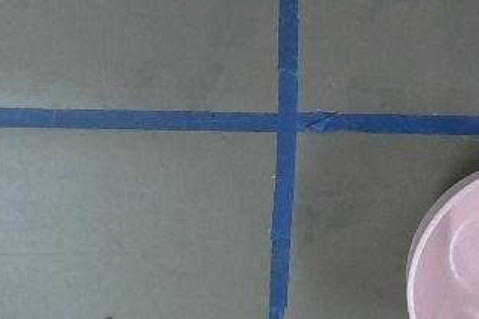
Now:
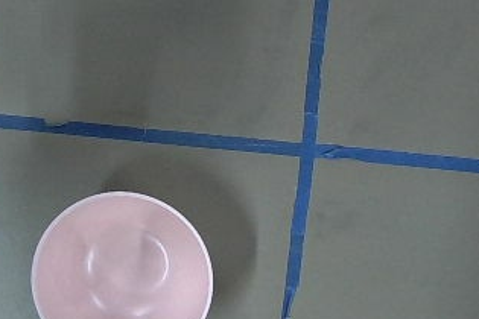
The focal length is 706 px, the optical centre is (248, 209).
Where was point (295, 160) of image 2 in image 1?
[271, 137]
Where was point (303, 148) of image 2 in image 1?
[280, 119]
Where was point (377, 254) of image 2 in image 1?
[392, 257]
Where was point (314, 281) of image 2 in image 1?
[307, 299]
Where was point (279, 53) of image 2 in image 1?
out of view
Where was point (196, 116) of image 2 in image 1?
[126, 86]
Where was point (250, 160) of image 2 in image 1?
[207, 142]
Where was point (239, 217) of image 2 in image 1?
[199, 222]
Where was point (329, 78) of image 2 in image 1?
[310, 17]
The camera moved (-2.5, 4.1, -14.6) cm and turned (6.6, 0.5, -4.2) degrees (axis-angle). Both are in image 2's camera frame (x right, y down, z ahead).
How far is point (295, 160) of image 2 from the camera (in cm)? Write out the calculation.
In image 1: (271, 137)
Lens distortion: small
Without the rotation = (271, 137) rotated by (-6.6, -0.5, 4.2) degrees = (267, 220)
Disparity in y = 220 - 160 = 60 px
Pixels from centre = 220 - 209 = 11 px
Depth = (focal length · move down - pixels from centre · move ahead) / disparity = (706 · 4.1 - 11 · (-14.6)) / 60 = (2894.6 - (-160.6)) / 60 = 3055.2 / 60 = 50.9 cm
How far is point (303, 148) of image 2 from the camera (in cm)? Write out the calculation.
In image 1: (280, 119)
Lens distortion: small
Without the rotation = (280, 119) rotated by (-6.6, -0.5, 4.2) degrees = (277, 203)
Disparity in y = 203 - 148 = 55 px
Pixels from centre = 203 - 209 = -6 px
Depth = (focal length · move down - pixels from centre · move ahead) / disparity = (706 · 4.1 - (-6) · (-14.6)) / 55 = (2894.6 - 87.6) / 55 = 2807 / 55 = 51.0 cm
